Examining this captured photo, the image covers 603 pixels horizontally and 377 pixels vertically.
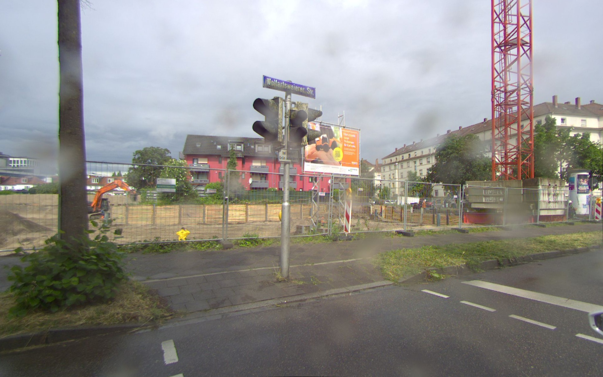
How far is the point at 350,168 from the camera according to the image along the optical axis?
541 inches

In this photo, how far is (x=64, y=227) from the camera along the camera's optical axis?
391cm

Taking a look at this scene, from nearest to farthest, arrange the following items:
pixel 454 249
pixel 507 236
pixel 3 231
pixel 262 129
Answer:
pixel 262 129 < pixel 454 249 < pixel 507 236 < pixel 3 231

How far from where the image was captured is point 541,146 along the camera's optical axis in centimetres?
3156

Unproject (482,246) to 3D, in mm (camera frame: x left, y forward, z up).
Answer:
(-4932, 8525, -1478)

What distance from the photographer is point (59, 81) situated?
12.9 ft

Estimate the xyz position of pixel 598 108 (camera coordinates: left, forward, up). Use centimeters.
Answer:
(-5417, 5683, 1448)

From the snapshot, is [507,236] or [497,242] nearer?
[497,242]

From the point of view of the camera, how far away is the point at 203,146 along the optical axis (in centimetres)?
5919

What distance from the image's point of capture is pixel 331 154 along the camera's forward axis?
13099mm

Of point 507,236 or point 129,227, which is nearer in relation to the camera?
point 507,236

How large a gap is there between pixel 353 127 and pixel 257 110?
8992 mm

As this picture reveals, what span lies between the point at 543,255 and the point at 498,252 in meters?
1.70

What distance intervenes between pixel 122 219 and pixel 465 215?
36.8 meters

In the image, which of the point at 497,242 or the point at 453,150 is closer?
the point at 497,242

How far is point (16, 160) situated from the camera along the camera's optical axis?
598 cm

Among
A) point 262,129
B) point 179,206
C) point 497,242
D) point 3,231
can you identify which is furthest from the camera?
point 179,206

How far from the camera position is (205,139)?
61652 millimetres

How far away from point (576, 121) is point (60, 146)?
74.3 metres

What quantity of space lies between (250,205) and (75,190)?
136 feet

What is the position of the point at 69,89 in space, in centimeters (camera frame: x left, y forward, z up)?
(300, 396, 125)

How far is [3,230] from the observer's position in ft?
89.5

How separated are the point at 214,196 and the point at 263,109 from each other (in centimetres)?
4407
